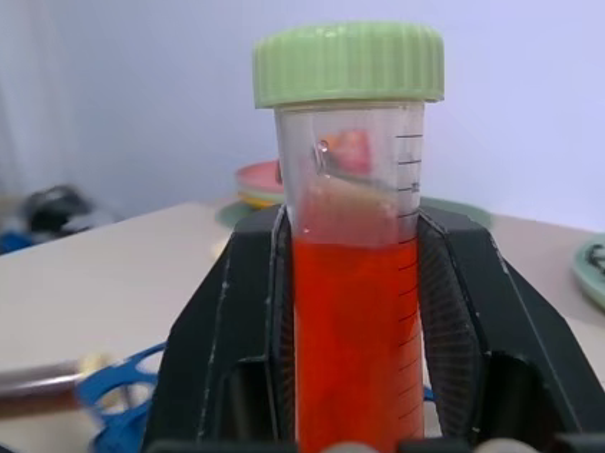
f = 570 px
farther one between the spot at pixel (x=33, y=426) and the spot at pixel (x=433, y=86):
the spot at pixel (x=33, y=426)
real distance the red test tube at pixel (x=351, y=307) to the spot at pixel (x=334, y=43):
43 mm
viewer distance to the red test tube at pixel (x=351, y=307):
95 mm
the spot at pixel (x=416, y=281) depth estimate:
100 mm
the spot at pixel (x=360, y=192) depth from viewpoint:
89 mm
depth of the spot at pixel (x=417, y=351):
106 mm
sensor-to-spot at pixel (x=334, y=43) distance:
80 mm
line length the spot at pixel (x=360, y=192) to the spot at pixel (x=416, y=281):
21 mm
